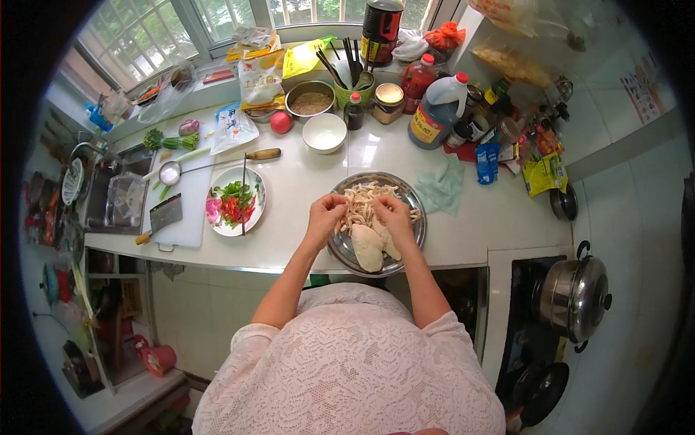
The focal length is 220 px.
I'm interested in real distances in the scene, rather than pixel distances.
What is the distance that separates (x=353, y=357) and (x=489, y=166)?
699 mm

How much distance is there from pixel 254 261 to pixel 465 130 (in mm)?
748

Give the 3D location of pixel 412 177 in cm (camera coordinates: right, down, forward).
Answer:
(15.8, -15.6, 64.6)

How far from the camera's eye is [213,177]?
602 millimetres

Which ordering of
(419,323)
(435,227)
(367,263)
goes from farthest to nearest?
(435,227) → (367,263) → (419,323)

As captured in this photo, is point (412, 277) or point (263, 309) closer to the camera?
point (263, 309)

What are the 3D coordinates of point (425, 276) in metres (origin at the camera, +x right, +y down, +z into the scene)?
(0.128, 0.092, 0.415)

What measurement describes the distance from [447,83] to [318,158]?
0.419m

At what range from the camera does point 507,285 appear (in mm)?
630

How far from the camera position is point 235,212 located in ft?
1.858

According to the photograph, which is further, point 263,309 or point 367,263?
point 367,263

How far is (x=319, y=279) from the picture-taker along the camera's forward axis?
4.400ft

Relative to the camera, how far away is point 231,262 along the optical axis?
0.561 meters

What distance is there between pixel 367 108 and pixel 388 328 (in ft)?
2.103

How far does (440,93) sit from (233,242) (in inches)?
27.08

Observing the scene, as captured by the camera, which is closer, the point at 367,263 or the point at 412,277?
the point at 412,277

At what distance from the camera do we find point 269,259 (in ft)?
1.883

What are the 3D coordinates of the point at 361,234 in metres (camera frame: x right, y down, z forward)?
(0.004, 0.014, 0.560)

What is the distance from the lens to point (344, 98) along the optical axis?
0.574 metres

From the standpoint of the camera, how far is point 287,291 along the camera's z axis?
38.1 centimetres

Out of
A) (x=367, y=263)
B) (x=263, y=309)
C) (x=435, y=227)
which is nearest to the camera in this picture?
(x=263, y=309)

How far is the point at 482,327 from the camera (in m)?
0.618

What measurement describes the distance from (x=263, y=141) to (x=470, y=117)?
26.63 inches
